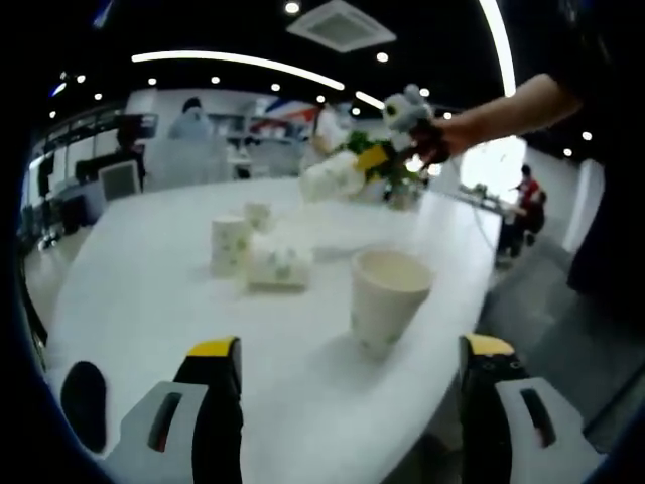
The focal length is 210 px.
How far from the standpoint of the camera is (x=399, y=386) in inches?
6.58

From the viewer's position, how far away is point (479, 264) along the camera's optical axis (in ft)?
1.511

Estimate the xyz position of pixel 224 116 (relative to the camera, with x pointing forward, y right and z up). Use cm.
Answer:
(358.8, -271.5, 295.2)

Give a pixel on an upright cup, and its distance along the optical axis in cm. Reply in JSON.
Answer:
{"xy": [389, 297], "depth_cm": 15.9}

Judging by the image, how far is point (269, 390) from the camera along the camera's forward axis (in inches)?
5.73

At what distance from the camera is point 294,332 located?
0.706 feet

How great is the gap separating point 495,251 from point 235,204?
0.872 m

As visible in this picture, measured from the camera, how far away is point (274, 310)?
24.1cm

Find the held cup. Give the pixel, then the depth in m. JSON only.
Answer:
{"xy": [331, 176], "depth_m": 0.300}

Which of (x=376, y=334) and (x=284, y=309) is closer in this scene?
(x=376, y=334)

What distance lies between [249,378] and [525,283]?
41.6 centimetres

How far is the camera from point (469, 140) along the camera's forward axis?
32.0 centimetres

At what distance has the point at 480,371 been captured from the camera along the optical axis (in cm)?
6.7

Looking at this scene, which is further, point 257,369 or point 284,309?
point 284,309

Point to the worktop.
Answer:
(151, 292)

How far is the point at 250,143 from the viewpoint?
13.933 ft

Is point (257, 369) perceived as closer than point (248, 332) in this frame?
Yes

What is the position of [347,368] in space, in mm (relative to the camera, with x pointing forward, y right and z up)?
(182, 2, -115)

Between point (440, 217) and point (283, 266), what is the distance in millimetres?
836

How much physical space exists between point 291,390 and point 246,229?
218 millimetres
